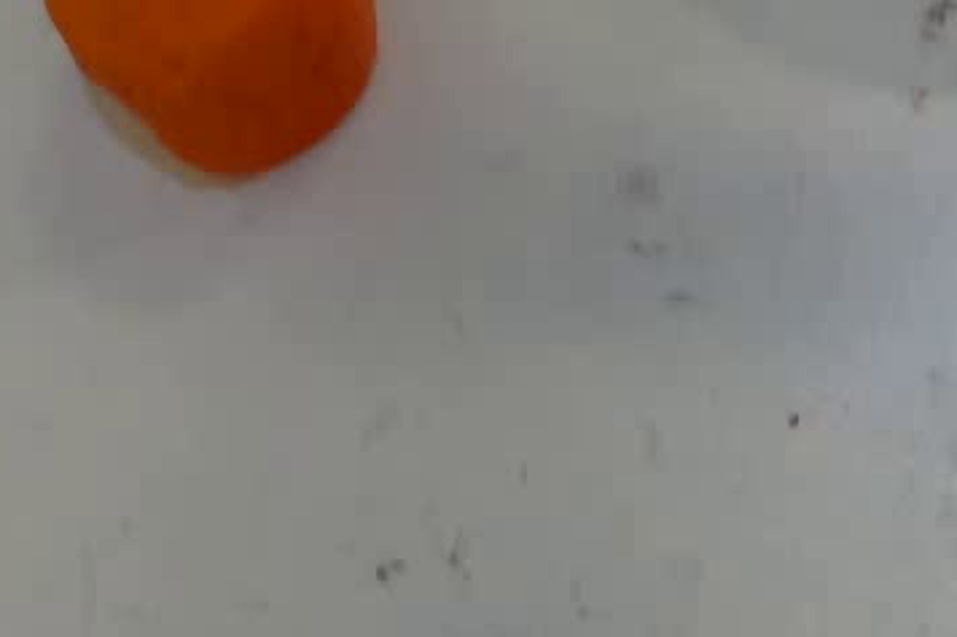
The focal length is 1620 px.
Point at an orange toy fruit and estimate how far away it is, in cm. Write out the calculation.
Location: (205, 12)
Edge pixels: (52, 24), (375, 24)
Size in the image = 375 − 52 = 323 px
True size ≈ 6.5 cm
Distance from the camera = focal length × true size ÷ size in the image = 1620 × 6.5 ÷ 323 = 32.6 cm
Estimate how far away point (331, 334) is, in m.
0.362
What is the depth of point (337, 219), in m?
0.362
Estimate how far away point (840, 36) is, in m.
0.349
